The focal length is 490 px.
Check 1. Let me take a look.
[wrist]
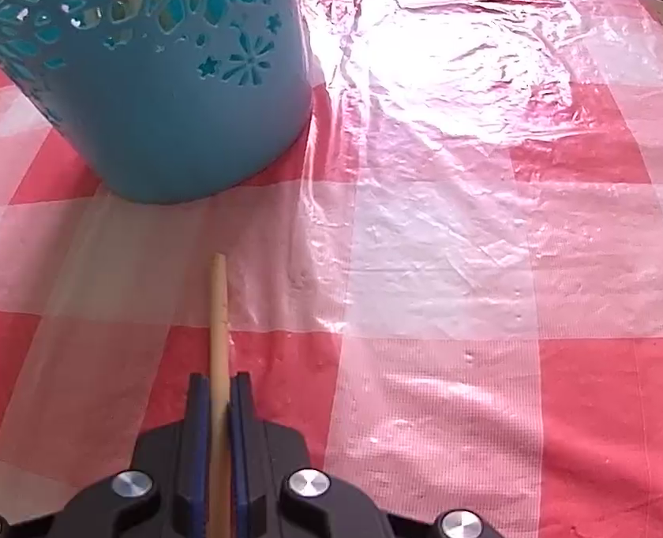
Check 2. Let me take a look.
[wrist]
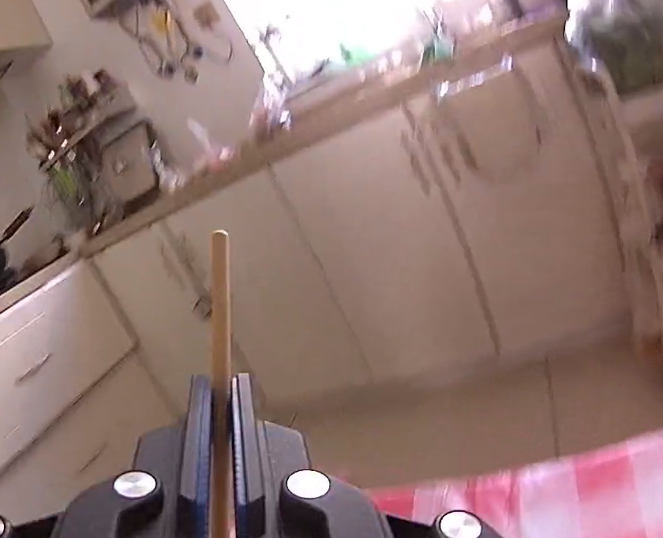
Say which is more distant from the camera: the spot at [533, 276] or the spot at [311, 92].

The spot at [311, 92].

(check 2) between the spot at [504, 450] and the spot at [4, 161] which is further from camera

The spot at [4, 161].

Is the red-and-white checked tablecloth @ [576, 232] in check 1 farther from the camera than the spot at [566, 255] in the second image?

No.

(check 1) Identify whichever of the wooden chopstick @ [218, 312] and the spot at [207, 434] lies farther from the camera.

The wooden chopstick @ [218, 312].

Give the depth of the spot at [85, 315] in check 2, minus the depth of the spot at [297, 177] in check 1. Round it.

117cm.

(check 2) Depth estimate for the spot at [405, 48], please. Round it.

147cm.

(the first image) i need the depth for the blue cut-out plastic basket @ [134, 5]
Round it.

10cm.

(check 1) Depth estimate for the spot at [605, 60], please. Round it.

18cm.

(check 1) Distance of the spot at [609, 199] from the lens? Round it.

14cm.

